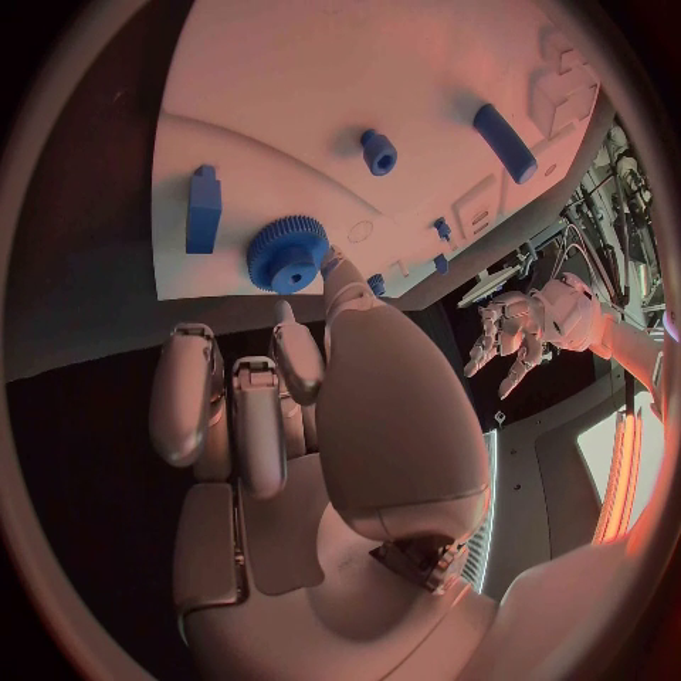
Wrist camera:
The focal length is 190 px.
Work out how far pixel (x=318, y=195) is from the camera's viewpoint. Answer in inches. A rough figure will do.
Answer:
4 inches
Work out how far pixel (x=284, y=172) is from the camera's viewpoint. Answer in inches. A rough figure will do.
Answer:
3 inches
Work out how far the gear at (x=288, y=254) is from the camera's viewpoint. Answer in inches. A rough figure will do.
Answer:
5 inches
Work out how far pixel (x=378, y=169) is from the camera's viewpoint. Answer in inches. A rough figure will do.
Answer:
3 inches
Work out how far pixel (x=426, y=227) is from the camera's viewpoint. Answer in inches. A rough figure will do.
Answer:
7 inches
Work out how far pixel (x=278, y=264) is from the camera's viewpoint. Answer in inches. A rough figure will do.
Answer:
5 inches
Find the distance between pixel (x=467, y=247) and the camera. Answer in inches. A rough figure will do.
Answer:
11 inches
